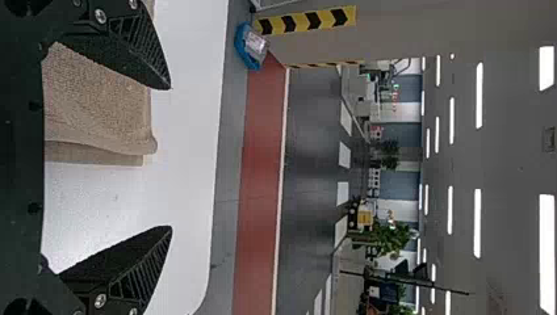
I'm trying to figure out if the point at (510, 255) or the point at (325, 255) is closer to the camera. Which?
Answer:
the point at (510, 255)
Quick one: the point at (221, 260) nearer the lens than the point at (339, 120)? True or false?
Answer:
true
Along the viewing direction, how far away is the point at (66, 72)?
Answer:
0.21 m
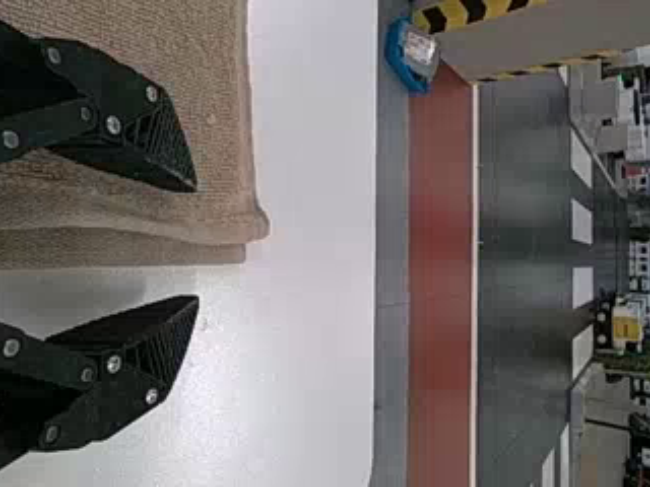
I'm trying to figure out if the point at (506, 41) or the point at (531, 216) is closer to the camera. Which?
Answer:
the point at (506, 41)
Quick one: the point at (256, 86) nearer the lens than the point at (490, 228)? True or false?
Answer:
true
Along the viewing direction, how far away is the point at (208, 429)?
Answer:
0.23 m
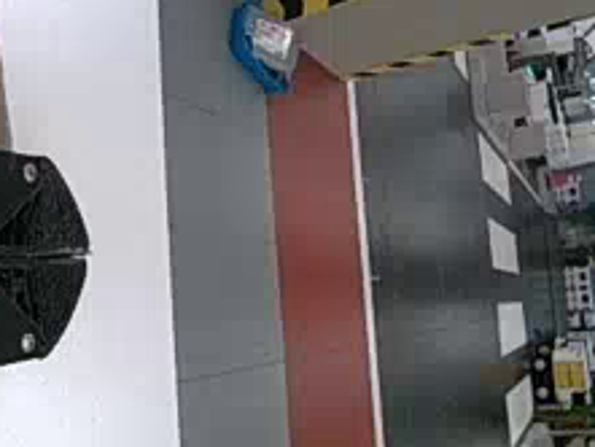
I'm trying to figure out if the point at (566, 267) or the point at (520, 141) is closer to the camera. Which?
Answer:
the point at (520, 141)
Quick one: the point at (337, 44) nearer the lens than the point at (240, 343)? True or false?
Answer:
false
Along the viewing direction, how far away is the point at (305, 311)?
Answer:
2.31 m
